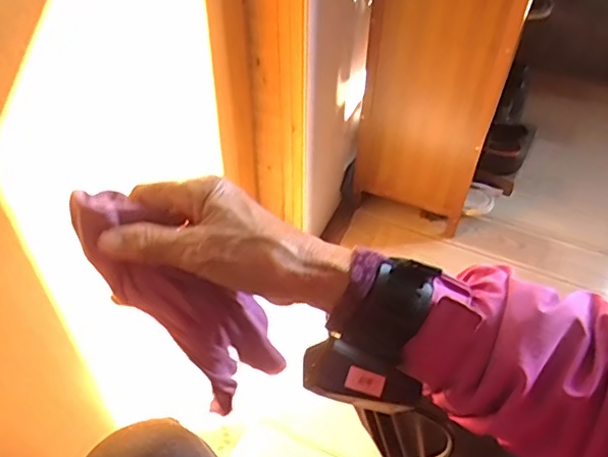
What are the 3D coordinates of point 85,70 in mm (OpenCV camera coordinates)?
(-278, -200, 723)

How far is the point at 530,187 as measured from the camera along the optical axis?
1.300m

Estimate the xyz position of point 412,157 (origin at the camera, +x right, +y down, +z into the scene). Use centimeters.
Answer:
(21.8, -14.2, 114.2)

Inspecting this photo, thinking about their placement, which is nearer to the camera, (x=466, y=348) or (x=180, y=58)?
(x=466, y=348)

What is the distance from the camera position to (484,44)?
3.010 ft

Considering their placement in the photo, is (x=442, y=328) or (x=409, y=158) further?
(x=409, y=158)

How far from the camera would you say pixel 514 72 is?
1.284 meters

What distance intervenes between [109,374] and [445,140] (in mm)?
725

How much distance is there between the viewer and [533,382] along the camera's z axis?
317 mm

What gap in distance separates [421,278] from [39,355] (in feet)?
1.499

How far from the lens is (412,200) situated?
3.920 ft

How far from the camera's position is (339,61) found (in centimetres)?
101.1

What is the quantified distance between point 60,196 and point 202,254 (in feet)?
1.791

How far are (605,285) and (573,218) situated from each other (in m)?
0.178

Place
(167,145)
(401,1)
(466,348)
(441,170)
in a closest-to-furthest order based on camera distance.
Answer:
(466,348) → (167,145) → (401,1) → (441,170)

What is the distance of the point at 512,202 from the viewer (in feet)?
4.022

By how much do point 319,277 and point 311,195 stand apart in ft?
2.902

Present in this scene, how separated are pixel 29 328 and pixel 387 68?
29.28 inches

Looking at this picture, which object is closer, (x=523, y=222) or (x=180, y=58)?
(x=180, y=58)

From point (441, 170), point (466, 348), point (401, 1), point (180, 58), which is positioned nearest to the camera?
point (466, 348)

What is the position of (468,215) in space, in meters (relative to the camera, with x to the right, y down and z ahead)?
(0.339, -0.026, 1.172)

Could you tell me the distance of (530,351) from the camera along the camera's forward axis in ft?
1.042

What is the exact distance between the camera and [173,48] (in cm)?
72.0
